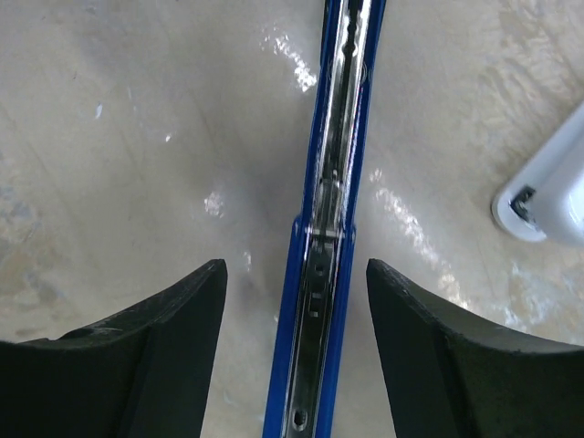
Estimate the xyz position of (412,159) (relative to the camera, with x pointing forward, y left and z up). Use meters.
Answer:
(0.179, -0.057, 0.033)

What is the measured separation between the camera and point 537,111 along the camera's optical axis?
0.565 feet

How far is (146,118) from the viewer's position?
0.187 m

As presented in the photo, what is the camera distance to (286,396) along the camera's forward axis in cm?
16.6

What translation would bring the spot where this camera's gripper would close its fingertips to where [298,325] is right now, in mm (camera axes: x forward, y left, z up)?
(13, -1, -28)

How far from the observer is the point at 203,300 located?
0.379ft

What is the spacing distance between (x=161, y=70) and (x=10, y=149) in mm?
95

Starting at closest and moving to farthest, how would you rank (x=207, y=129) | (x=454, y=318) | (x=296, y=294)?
(x=454, y=318)
(x=296, y=294)
(x=207, y=129)

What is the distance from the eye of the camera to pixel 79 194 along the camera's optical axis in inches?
7.60

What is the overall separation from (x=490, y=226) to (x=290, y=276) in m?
0.103

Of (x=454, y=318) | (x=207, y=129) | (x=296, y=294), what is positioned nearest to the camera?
(x=454, y=318)

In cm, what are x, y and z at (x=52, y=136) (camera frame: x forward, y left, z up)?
(19.1, 13.3, 4.8)

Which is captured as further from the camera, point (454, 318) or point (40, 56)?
point (40, 56)

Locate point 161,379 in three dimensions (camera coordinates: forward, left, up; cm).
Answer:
(8.2, 3.2, -3.5)

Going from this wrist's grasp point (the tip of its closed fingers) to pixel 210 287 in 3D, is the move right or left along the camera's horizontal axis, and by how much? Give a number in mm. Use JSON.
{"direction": "left", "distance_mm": 29}

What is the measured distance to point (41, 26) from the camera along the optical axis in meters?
0.187

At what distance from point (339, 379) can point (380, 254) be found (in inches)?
2.77

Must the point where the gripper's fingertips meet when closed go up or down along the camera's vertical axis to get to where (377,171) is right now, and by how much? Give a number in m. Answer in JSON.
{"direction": "up", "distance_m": 0.045}

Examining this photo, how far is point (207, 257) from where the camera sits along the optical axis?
19.0 centimetres

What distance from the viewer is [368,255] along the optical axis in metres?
0.184

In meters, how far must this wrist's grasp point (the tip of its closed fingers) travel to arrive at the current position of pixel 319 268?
0.015

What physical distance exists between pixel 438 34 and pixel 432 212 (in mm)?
87

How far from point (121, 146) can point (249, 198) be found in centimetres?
7.4

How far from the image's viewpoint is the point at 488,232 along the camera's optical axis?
179 millimetres

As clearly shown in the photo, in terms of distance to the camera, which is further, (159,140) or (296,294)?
(159,140)

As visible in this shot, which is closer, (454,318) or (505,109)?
(454,318)

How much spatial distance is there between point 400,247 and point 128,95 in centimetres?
16.2
